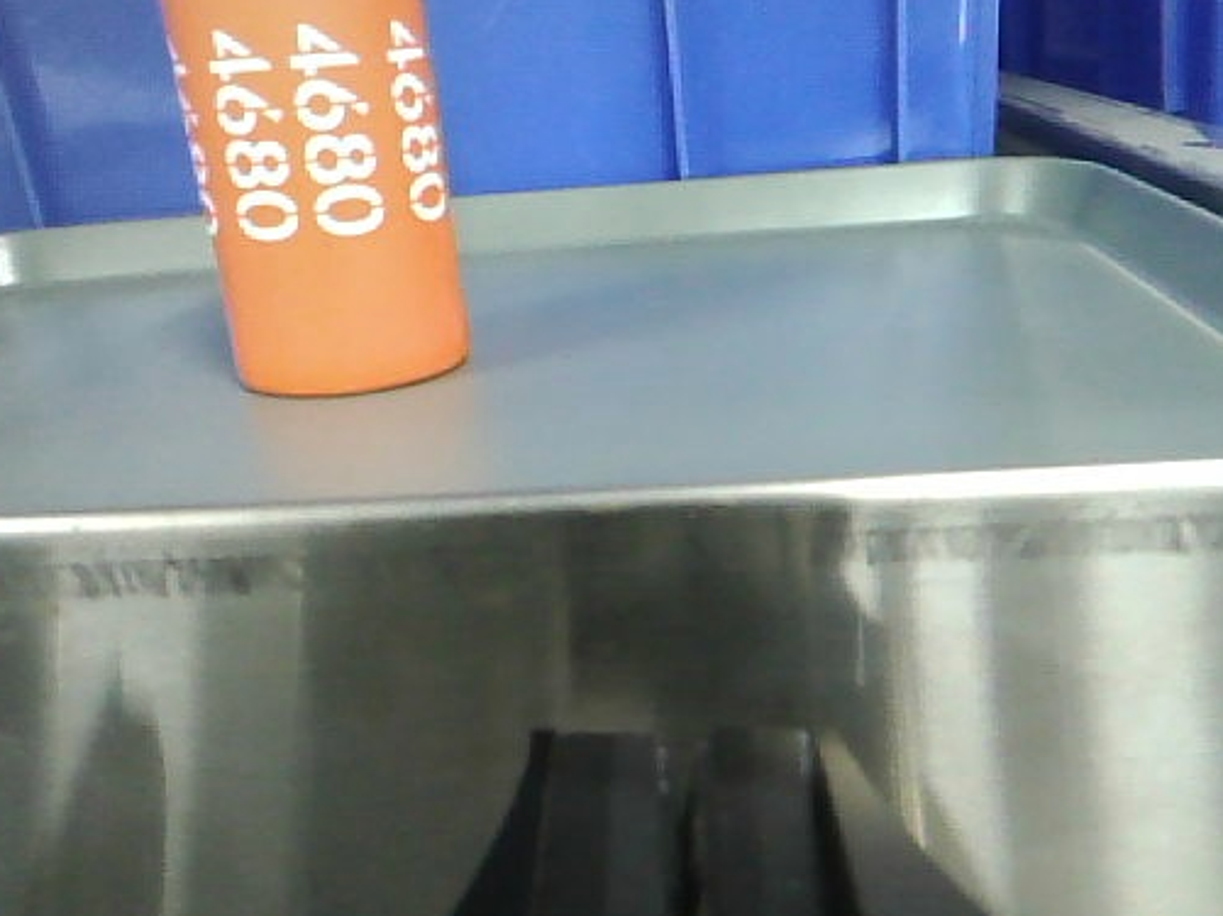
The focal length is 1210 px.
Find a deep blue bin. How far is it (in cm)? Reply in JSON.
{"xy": [601, 59], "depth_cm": 36.6}
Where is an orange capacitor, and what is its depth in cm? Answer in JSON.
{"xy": [296, 32], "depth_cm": 20.8}
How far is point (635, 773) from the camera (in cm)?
10.2
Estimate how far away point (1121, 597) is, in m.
0.151
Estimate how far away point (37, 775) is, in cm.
16.9
